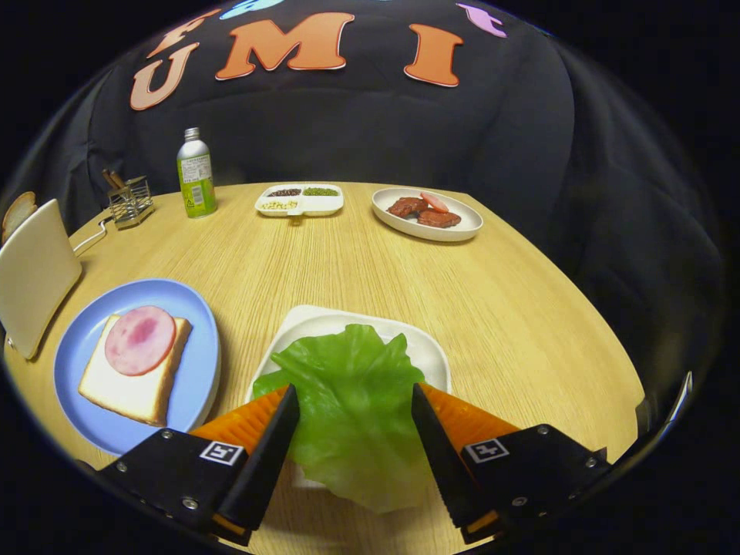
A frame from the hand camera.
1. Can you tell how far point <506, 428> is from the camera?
About 0.08 metres from the camera.
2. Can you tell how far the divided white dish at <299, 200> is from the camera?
About 0.43 metres from the camera.
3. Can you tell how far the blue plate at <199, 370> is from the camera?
About 0.14 metres from the camera.
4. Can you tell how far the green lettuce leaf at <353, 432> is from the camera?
About 0.12 metres from the camera.
